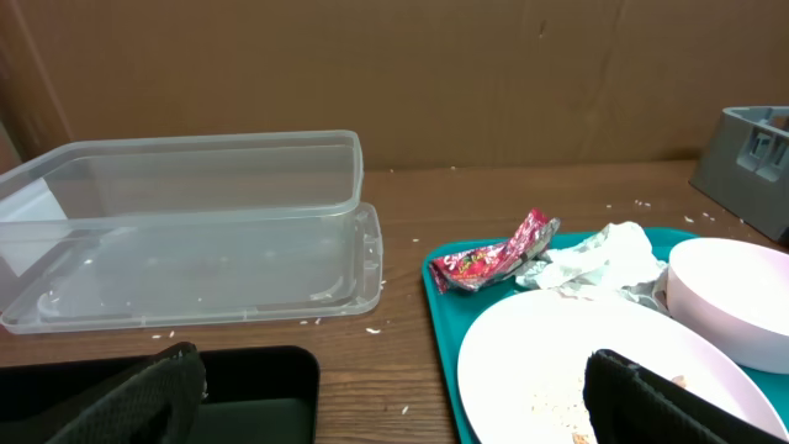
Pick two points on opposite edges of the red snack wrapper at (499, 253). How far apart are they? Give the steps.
Actual size: about 13.5 cm
Edge pixels: (436, 286), (559, 223)
Apparent size = sqrt((559 - 436)^2 + (286 - 223)^2) = 138 px
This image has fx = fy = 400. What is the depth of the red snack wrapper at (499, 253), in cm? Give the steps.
Depth = focal length * actual size / apparent size = 400 * 13.5 / 138 = 39.1 cm
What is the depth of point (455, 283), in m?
0.35
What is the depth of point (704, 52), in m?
0.56
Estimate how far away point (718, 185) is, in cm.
52.0
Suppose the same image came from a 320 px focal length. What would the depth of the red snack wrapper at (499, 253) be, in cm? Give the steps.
Depth = focal length * actual size / apparent size = 320 * 13.5 / 138 = 31.3 cm
